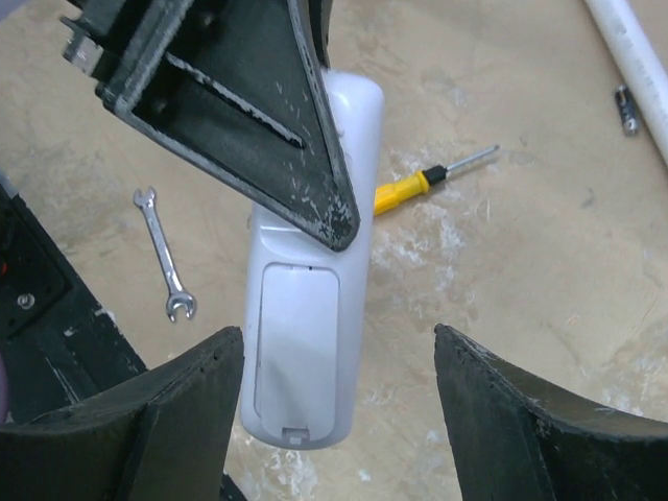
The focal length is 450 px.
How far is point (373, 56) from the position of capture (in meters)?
0.425

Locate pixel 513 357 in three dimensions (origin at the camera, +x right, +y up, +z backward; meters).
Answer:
(0.125, -0.075, -0.313)

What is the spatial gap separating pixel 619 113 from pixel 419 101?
0.529ft

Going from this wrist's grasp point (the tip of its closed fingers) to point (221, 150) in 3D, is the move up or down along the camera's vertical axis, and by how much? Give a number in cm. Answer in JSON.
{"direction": "up", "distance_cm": 6.0}

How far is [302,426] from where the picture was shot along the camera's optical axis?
0.163 metres

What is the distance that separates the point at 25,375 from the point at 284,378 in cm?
32.7

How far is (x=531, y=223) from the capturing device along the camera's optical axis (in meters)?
0.343

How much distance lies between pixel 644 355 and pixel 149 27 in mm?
339

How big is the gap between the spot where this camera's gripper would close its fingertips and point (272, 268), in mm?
34

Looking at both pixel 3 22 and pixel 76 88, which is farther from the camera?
pixel 3 22

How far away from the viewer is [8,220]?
1.388 ft

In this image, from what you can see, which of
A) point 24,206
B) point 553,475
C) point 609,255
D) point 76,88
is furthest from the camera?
point 76,88

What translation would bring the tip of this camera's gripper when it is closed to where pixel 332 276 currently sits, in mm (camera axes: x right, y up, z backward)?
(-2, 19, -11)

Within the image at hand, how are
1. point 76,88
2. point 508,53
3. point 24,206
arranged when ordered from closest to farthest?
point 508,53
point 24,206
point 76,88

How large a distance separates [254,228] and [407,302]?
7.92 inches

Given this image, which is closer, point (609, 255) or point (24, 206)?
point (609, 255)

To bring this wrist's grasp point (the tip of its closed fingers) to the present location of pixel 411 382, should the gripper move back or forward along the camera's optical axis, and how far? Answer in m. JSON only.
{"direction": "forward", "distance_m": 0.172}

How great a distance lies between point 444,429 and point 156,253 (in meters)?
0.274

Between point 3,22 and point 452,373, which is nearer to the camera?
point 452,373

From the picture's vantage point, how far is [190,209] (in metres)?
0.404

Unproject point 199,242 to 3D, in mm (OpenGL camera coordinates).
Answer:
(-115, 7, -390)

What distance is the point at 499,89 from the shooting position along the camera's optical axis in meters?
0.388

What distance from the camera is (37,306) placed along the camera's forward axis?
0.393 metres

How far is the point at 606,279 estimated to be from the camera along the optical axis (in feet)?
1.047

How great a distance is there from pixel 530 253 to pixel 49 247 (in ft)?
1.362

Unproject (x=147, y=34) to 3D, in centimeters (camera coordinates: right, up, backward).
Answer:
(-5.4, 6.2, -13.2)

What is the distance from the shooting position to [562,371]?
0.304 metres
